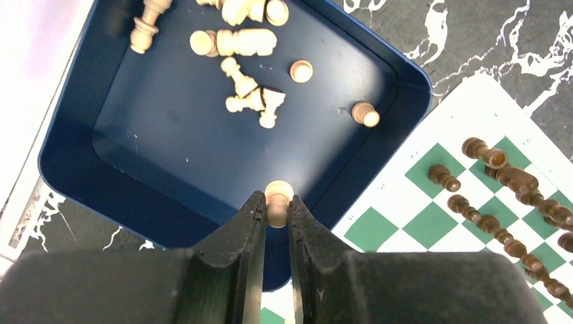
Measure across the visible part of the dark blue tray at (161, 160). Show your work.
True size ≈ 21.4 cm
Opposite edges: (51, 123), (416, 123)
Size in the image = 416 - 51 = 365 px
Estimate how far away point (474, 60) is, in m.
0.21
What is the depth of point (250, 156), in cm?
23.4
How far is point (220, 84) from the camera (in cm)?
21.4
